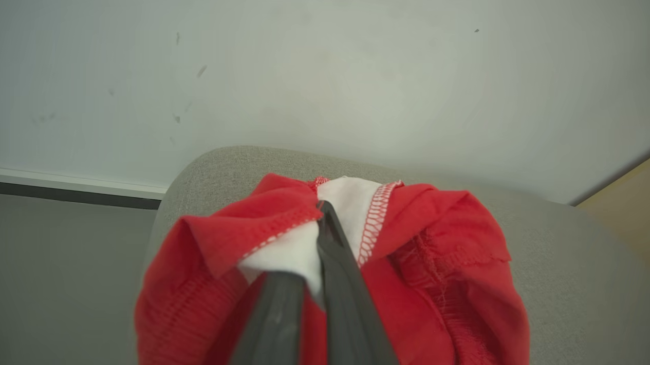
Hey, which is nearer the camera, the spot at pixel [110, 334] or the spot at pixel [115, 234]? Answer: The spot at pixel [110, 334]
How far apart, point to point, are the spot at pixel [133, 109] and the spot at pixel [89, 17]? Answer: About 127mm
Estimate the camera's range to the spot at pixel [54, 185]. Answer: About 465mm
